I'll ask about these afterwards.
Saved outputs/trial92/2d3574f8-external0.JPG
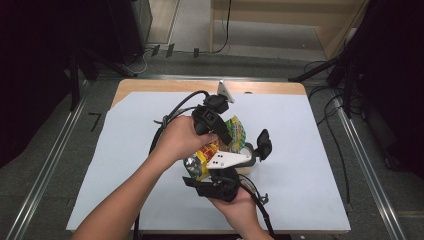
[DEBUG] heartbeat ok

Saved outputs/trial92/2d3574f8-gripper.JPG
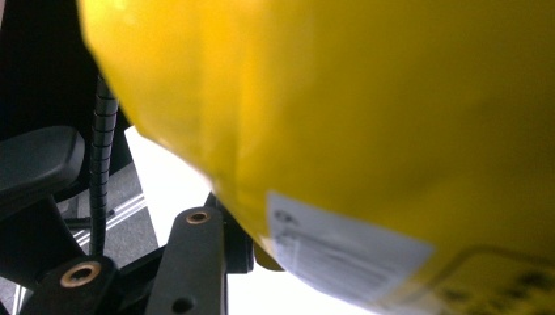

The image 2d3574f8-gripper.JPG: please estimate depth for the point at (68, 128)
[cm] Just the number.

23.6

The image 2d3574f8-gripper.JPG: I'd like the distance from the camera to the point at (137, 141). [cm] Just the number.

37.8

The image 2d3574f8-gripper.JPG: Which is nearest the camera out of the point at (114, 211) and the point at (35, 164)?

point at (35, 164)

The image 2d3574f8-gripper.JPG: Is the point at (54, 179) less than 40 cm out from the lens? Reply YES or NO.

YES.

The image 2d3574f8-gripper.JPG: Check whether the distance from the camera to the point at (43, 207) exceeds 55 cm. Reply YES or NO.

NO.

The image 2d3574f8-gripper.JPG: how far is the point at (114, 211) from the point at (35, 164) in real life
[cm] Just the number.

124.5

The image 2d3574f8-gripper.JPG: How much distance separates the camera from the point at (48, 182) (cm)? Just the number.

20.0

